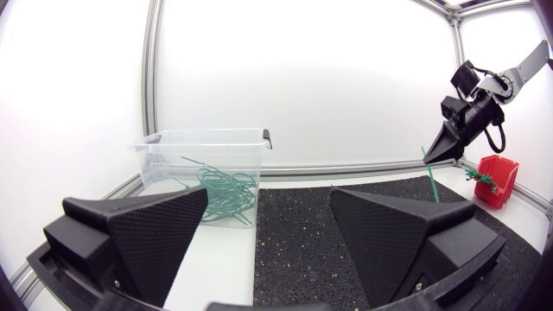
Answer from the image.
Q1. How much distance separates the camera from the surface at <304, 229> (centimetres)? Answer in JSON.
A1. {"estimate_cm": 33.9}

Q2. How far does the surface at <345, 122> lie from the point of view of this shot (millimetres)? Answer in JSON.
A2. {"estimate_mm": 622}

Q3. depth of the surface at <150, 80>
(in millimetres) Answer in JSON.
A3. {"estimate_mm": 535}

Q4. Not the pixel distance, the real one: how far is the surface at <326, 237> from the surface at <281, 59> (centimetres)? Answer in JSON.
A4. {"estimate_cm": 50.8}

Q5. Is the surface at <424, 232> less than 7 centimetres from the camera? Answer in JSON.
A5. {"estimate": true}

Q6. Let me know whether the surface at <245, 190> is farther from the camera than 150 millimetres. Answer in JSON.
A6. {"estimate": true}

